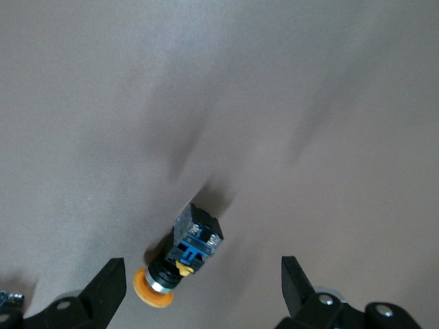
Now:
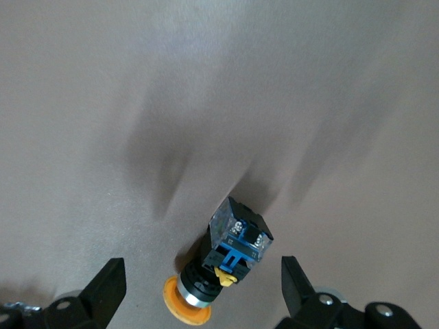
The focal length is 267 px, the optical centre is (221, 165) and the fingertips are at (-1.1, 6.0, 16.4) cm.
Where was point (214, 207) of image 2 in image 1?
[179, 210]
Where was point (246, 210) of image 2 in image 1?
[204, 214]
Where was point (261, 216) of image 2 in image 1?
[216, 219]
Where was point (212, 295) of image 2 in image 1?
[173, 283]
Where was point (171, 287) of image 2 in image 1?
[140, 277]
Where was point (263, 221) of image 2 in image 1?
[217, 223]
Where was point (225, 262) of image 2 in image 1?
[184, 256]
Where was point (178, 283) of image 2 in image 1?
[146, 273]
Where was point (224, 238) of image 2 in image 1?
[183, 237]
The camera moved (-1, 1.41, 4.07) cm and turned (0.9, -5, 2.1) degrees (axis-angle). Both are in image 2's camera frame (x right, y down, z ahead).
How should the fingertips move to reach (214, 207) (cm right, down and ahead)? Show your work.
In image 1: (179, 210)
Lens distortion: small
With the camera's turn undone = (179, 210) rotated by (-0.9, 5, -2.1) degrees = (204, 215)
Parallax in x = 204 - 214 = -10 px
Pixels from centre = 204 - 221 = -17 px
Depth = (focal length × move right - pixels from centre × move ahead) / parallax = (267 × (-1) - (-17) × 4.07) / (-10) = (-267 - (-69.19)) / (-10) = -197.81 / (-10) = 19.8 cm
Right of the camera = (x - centre x) × depth / focal length = (214 - 221) × 19.8 / 267 = -0.5 cm
Down from the camera = (y - centre y) × depth / focal length = (207 - 165) × 19.8 / 267 = 3.1 cm
Offset = (right, down, depth) - fingertips = (-0.5, 3.1, 19.8) - (-1.1, 6.0, 16.4) = (0.6, -2.9, 3.4) cm
Between the fingers? no
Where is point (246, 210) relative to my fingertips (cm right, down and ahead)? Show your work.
In image 1: (204, 214)
Lens distortion: small
With the camera's turn undone = (204, 214) rotated by (-0.9, 5, -2.1) degrees = (229, 218)
Parallax in x = 229 - 246 = -17 px
Pixels from centre = 229 - 221 = 8 px
Depth = (focal length × move right - pixels from centre × move ahead) / parallax = (267 × (-1) - 8 × 4.07) / (-17) = (-267 - 32.56) / (-17) = -299.56 / (-17) = 17.6 cm
Right of the camera = (x - centre x) × depth / focal length = (246 - 221) × 17.6 / 267 = 1.6 cm
Down from the camera = (y - centre y) × depth / focal length = (210 - 165) × 17.6 / 267 = 3.0 cm
Offset = (right, down, depth) - fingertips = (1.6, 3.0, 17.6) - (-1.1, 6.0, 16.4) = (2.7, -3.0, 1.2) cm
Between the fingers? no
